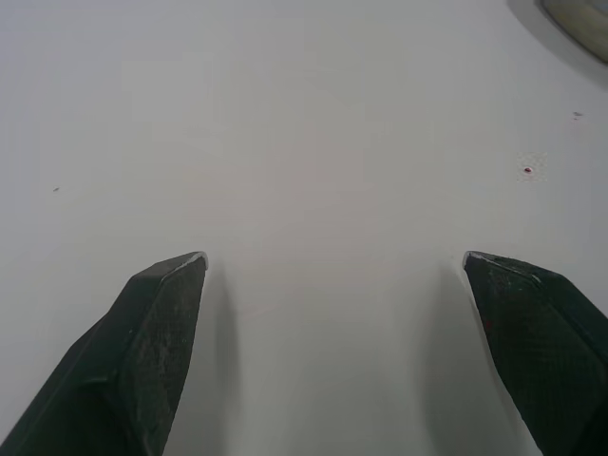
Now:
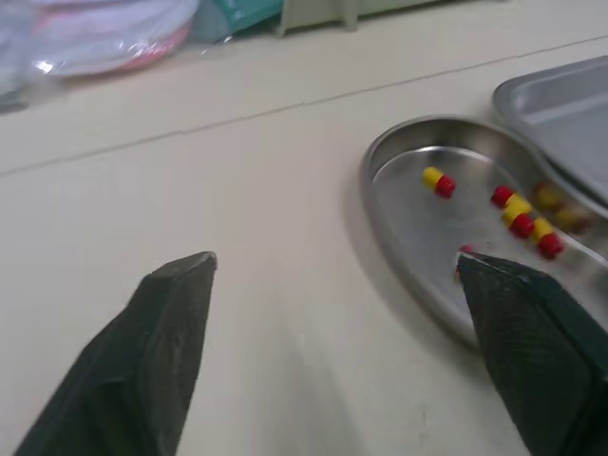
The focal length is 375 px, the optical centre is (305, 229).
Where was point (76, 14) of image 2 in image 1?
out of view
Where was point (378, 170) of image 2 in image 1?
out of view
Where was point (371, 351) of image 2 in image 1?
[509, 84]
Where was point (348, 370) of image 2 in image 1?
[482, 95]
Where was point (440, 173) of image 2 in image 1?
out of view
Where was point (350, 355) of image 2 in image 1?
[485, 85]
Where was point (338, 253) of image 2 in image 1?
[475, 18]
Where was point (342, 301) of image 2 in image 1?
[478, 49]
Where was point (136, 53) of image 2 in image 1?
out of view
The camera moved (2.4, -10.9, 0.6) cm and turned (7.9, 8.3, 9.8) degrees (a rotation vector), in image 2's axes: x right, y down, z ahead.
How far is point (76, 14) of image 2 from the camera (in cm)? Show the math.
In image 1: out of view, so can't triangulate
Depth ≈ 38.8 cm
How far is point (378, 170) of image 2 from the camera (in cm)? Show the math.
In image 1: out of view, so can't triangulate
Depth ≈ 24.4 cm
